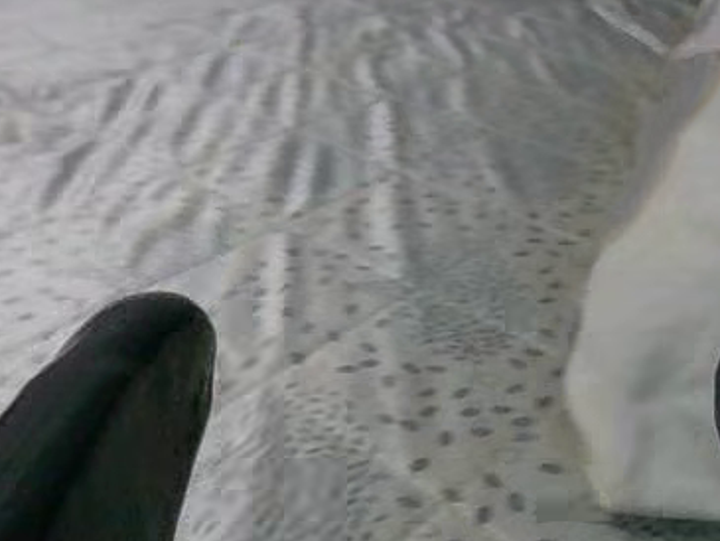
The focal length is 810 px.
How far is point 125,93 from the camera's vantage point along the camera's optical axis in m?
0.66

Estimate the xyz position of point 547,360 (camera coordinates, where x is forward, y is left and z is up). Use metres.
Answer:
(0.359, -0.085, -0.041)

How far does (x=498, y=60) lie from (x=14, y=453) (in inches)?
27.52

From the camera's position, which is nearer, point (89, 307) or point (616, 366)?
point (616, 366)

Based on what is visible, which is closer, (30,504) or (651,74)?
(30,504)

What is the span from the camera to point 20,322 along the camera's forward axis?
1.298 feet

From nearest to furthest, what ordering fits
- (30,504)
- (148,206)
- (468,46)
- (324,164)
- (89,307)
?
1. (30,504)
2. (89,307)
3. (148,206)
4. (324,164)
5. (468,46)

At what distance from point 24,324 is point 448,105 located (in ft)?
1.19

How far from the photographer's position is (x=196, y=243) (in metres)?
0.46

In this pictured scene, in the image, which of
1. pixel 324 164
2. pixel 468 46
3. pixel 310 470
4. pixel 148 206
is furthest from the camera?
pixel 468 46

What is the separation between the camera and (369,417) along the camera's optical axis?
33.1 cm

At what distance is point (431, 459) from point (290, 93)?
41.2 centimetres

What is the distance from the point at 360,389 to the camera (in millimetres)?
345

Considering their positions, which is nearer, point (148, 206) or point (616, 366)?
point (616, 366)

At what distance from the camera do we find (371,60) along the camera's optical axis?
72.0cm

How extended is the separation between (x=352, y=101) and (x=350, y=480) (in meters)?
0.40

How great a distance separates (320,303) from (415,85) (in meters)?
0.32

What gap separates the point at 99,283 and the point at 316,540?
0.20 meters

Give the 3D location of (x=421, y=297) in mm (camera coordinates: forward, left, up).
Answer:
(404, -31, -14)

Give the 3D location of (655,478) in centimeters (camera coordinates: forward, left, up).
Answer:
(27.5, -10.4, -7.3)

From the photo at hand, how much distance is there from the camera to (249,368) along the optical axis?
360 mm

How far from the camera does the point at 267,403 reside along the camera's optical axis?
34.0 centimetres

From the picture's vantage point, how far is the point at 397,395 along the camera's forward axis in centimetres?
34.1
